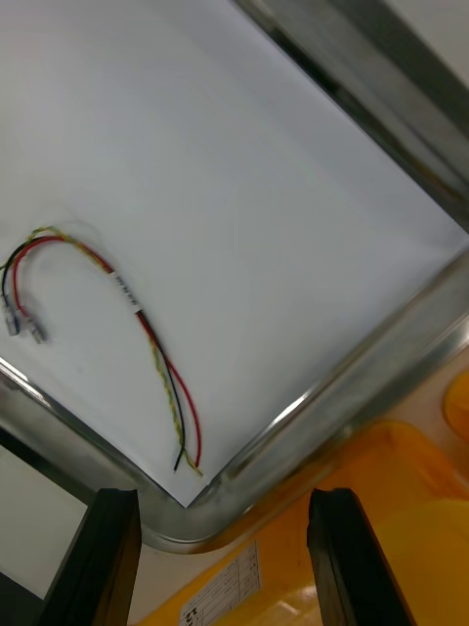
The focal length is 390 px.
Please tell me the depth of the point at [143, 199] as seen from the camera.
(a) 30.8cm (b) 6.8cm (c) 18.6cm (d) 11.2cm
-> (c) 18.6cm
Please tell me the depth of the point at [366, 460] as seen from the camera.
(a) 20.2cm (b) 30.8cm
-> (a) 20.2cm
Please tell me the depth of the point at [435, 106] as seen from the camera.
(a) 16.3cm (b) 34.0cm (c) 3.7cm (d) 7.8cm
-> (a) 16.3cm
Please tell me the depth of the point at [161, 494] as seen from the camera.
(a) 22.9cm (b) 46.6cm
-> (a) 22.9cm
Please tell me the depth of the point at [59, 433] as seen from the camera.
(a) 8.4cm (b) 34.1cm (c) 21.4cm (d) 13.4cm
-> (c) 21.4cm
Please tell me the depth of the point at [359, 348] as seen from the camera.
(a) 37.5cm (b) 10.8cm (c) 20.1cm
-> (c) 20.1cm
